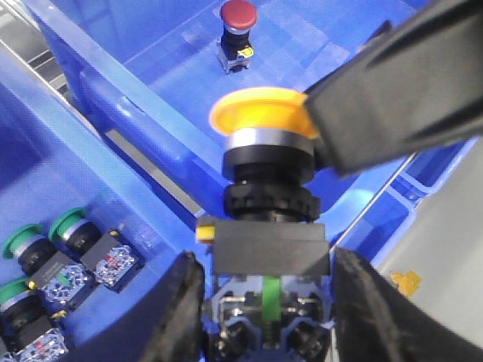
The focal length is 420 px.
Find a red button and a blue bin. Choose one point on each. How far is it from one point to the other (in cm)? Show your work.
Red button: pixel (243, 16), depth: about 43.9 cm
Blue bin: pixel (48, 171), depth: about 41.1 cm
Gap across the image: about 24.8 cm
Depth gap = 43.9 - 41.1 = 2.8 cm
Total distance = sqrt(gap across the image^2 + depth gap^2) = sqrt(24.8^2 + 2.8^2) = 25.0 cm
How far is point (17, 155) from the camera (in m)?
0.42
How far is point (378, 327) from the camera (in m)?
0.07
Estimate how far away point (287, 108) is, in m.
0.12
